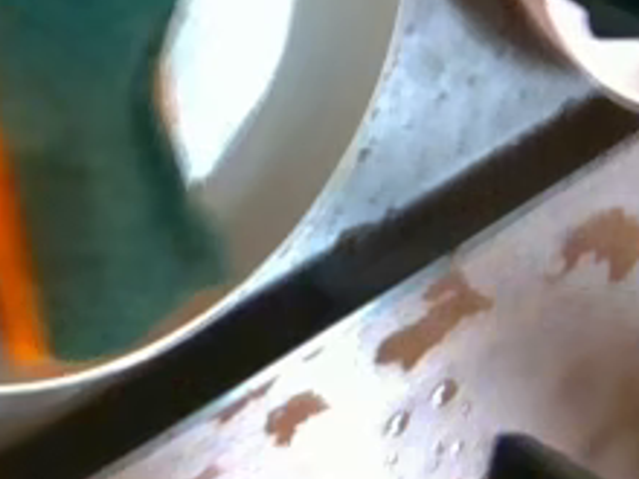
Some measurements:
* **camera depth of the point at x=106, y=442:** 25.4 centimetres
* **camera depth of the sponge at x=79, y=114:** 19.0 centimetres
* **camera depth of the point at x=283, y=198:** 25.6 centimetres
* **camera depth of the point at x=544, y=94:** 32.4 centimetres
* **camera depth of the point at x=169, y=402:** 26.4 centimetres
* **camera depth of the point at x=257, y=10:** 23.9 centimetres
